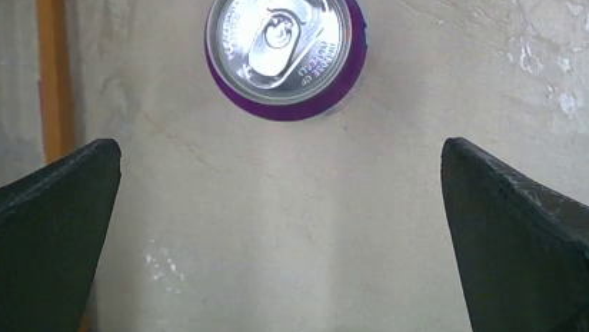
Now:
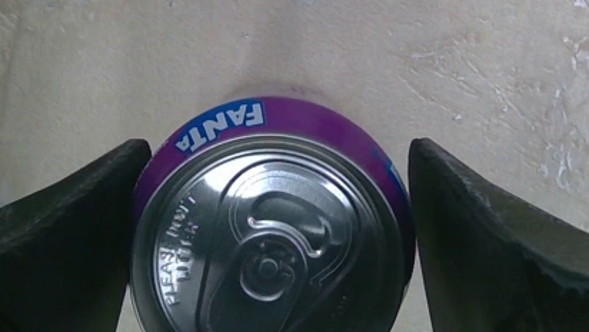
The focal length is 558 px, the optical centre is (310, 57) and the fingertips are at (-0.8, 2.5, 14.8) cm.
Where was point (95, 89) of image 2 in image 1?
[187, 19]
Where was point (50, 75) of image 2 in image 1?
[158, 11]
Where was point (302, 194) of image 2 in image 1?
out of view
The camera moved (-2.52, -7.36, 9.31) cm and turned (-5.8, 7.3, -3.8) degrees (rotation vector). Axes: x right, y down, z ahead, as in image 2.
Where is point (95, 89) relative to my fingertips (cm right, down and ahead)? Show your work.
Match in image 1: (187, 19)
Lens distortion: small
Without the rotation = (187, 19) rotated by (5.8, -7.3, 3.8) degrees = (113, -52)
Disparity in y = -52 - 89 = -141 px
Pixels from centre = -52 - 57 = -109 px
Depth = (focal length * move down - pixels from centre * move ahead) / disparity = (558 * (-7.36) - (-109) * 9.31) / (-141) = (-4106.88 - (-1014.79)) / (-141) = -3092.09 / (-141) = 21.9 cm
Right of the camera = (x - centre x) * depth / focal length = (95 - 310) * 21.9 / 558 = -8.4 cm
Down from the camera = (y - centre y) * depth / focal length = (89 - 57) * 21.9 / 558 = 1.3 cm
Offset = (right, down, depth) - fingertips = (-8.4, 1.3, 21.9) - (-0.8, 2.5, 14.8) = (-7.6, -1.2, 7.1) cm
Is that point where the fingertips would close? no
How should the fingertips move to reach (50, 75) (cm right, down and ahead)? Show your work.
Match in image 1: (158, 11)
Lens distortion: small
Without the rotation = (158, 11) rotated by (5.8, -7.3, 3.8) degrees = (81, -63)
Disparity in y = -63 - 75 = -138 px
Pixels from centre = -63 - 57 = -120 px
Depth = (focal length * move down - pixels from centre * move ahead) / disparity = (558 * (-7.36) - (-120) * 9.31) / (-138) = (-4106.88 - (-1117.2)) / (-138) = -2989.68 / (-138) = 21.7 cm
Right of the camera = (x - centre x) * depth / focal length = (50 - 310) * 21.7 / 558 = -10.1 cm
Down from the camera = (y - centre y) * depth / focal length = (75 - 57) * 21.7 / 558 = 0.7 cm
Offset = (right, down, depth) - fingertips = (-10.1, 0.7, 21.7) - (-0.8, 2.5, 14.8) = (-9.3, -1.8, 6.9) cm
Is that point where the fingertips would close? no
